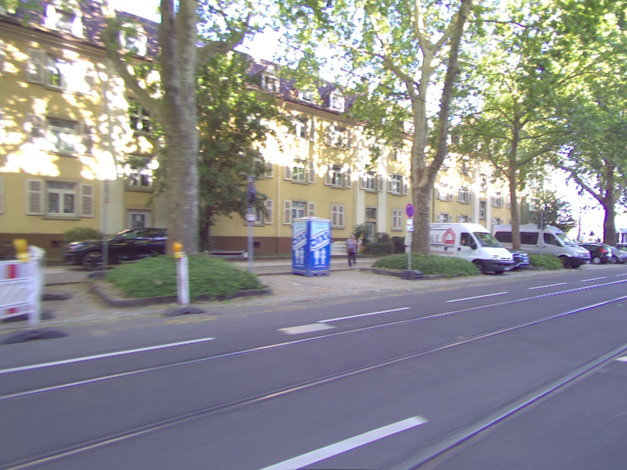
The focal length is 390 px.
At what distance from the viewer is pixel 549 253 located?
22.3m

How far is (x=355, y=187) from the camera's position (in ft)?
99.7

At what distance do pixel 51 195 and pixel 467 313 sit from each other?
19.9 m

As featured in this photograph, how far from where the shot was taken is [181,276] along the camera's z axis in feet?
26.7

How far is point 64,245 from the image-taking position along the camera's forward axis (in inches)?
680

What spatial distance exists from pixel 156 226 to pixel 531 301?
18.8 meters

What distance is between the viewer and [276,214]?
26.1 meters

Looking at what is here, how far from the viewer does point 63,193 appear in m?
19.8

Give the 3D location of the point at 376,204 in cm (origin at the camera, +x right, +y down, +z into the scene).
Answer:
(521, -241, 3177)

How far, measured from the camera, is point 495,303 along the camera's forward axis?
892cm

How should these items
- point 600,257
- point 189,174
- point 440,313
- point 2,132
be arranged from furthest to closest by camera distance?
point 600,257
point 2,132
point 189,174
point 440,313

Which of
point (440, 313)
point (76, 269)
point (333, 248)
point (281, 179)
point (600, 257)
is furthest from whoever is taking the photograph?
point (600, 257)

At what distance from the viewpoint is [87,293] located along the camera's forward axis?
33.1 ft

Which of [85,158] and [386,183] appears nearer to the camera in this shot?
[85,158]

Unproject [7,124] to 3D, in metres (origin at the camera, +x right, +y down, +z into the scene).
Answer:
(-13.62, -4.75, 18.04)

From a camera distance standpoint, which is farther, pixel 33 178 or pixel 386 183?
pixel 386 183

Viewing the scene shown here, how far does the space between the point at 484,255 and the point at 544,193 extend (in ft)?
114

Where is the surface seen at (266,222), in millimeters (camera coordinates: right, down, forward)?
(-3090, -778, 25789)

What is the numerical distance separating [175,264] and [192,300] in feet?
4.76

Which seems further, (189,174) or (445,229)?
(445,229)

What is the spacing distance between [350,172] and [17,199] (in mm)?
20419

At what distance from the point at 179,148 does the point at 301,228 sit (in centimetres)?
611

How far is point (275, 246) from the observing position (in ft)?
85.9
